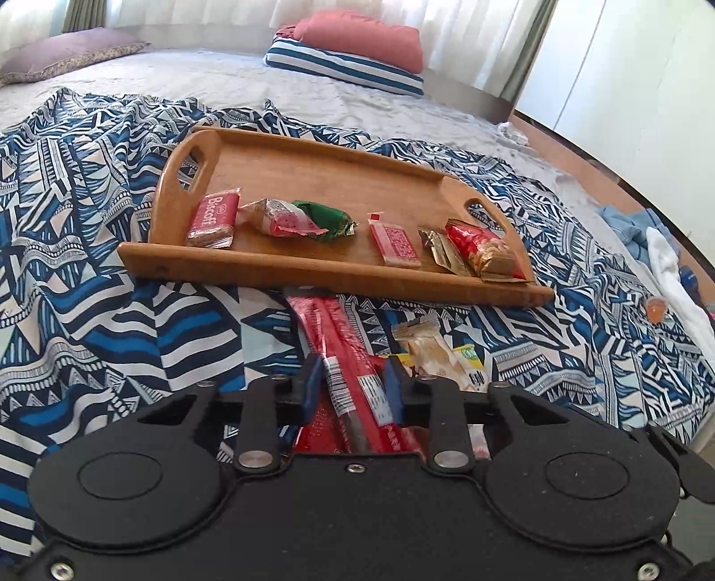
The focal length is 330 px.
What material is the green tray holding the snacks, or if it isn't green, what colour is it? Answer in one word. Brown
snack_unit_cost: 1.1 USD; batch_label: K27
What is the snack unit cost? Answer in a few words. 1.1 USD
How far back from the lens is the red Biscoff packet located at (212, 219)? Approx. 0.224 metres
For my depth test, please say which of the wooden tray located at (312, 272) and the surface at (618, 380) is the farther object. The surface at (618, 380)
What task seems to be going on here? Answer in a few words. Sorting snack packets onto a tray
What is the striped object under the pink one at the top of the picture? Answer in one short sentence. It is a blue and white striped pillow.
